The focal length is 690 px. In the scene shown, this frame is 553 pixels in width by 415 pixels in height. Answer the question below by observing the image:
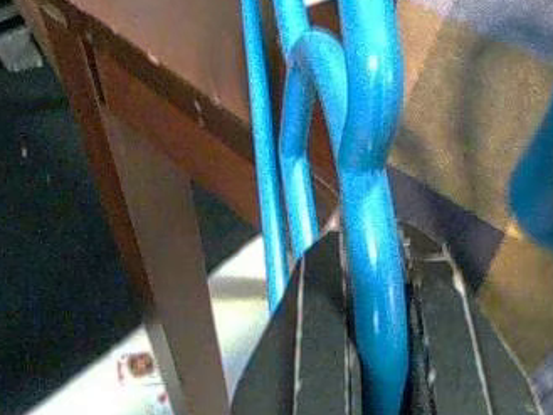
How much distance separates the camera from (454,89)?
13.9cm

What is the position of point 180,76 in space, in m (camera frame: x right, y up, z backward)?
(-0.035, 0.047, -0.250)

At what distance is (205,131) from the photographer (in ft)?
0.85

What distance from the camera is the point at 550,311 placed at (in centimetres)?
13.7

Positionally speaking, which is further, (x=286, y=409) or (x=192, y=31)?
(x=192, y=31)

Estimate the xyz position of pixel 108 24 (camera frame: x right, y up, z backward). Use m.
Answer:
(-0.068, 0.074, -0.281)

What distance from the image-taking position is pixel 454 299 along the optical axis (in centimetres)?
8.0

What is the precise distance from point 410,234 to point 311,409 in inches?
1.23

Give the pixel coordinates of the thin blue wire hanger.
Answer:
[355,110]

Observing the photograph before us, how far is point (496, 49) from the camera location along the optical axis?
0.437ft

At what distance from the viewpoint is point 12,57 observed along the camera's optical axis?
1.34 metres

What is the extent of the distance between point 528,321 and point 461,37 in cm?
6.0

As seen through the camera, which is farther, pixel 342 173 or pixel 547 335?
pixel 547 335

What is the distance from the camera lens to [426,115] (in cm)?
14.2

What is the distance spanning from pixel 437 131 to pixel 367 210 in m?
0.07

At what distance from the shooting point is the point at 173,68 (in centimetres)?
25.4

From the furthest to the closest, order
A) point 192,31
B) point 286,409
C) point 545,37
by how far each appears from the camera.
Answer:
point 192,31 > point 545,37 > point 286,409
